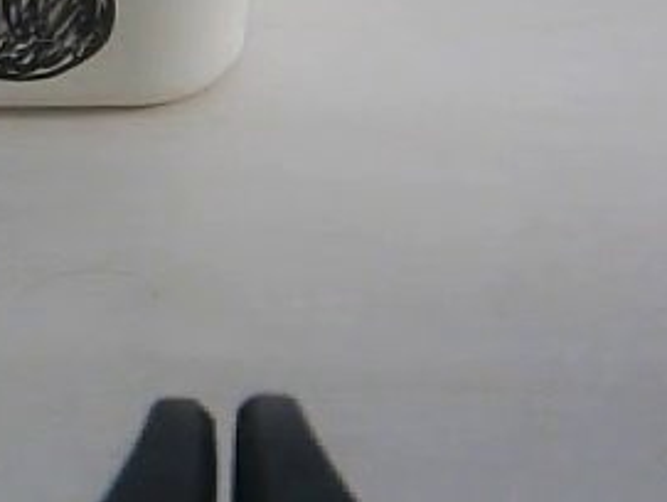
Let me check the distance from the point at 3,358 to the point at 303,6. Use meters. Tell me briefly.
approx 0.245 m

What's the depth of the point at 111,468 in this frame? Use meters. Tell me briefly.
Maybe 0.336 m.

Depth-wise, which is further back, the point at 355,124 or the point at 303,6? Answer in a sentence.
The point at 303,6 is more distant.

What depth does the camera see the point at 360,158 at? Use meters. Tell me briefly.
0.455 m from the camera.

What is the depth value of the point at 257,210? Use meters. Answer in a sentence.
The camera is 0.427 m from the point at 257,210.

